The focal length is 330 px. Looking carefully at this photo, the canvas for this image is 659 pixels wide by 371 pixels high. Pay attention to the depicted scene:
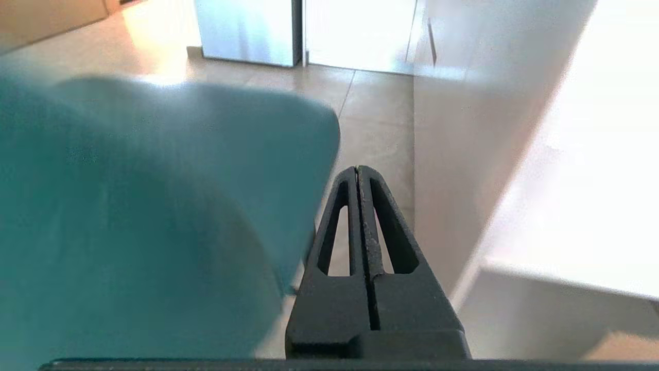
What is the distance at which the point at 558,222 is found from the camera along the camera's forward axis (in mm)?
369

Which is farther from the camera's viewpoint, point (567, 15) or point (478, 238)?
point (478, 238)

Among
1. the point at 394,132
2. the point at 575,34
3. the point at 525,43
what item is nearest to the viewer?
the point at 575,34

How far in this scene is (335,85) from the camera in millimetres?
1922

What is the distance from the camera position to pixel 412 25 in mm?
1858

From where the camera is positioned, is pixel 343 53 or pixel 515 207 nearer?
pixel 515 207

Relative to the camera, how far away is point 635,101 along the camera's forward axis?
0.266 meters

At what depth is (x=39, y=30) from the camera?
7.408 feet

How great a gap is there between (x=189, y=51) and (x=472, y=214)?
2305 millimetres

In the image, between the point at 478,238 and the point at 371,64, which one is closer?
the point at 478,238

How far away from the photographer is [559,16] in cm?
26.4

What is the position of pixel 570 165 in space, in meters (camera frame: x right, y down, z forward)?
(0.221, -0.023, 0.310)

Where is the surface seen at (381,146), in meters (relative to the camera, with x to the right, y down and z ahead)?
(0.204, -0.184, 1.451)

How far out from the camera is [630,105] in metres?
0.268

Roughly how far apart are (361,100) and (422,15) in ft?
1.903

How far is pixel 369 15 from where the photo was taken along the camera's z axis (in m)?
1.869

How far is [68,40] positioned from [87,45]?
0.197 meters

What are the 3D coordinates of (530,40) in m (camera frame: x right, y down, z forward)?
(0.185, -0.140, 0.313)

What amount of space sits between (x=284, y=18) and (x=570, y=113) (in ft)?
6.273

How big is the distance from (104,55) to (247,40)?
38.08 inches

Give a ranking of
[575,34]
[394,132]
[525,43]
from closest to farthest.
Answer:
[575,34] → [525,43] → [394,132]

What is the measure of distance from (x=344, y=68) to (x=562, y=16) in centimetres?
195.0

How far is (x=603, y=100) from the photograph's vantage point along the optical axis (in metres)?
0.264
